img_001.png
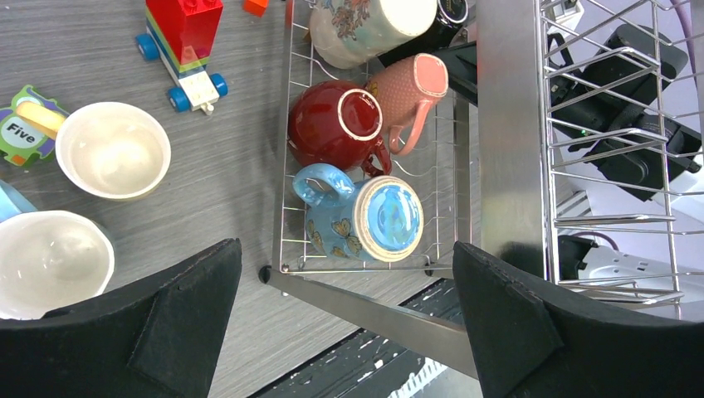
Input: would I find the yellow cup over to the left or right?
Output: left
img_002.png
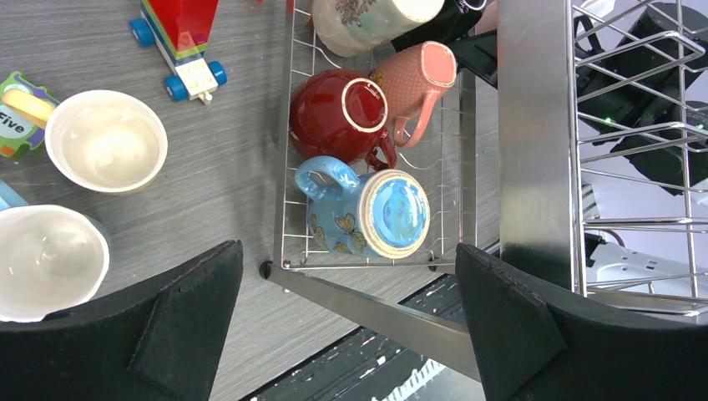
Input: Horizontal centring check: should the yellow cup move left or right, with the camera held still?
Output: right
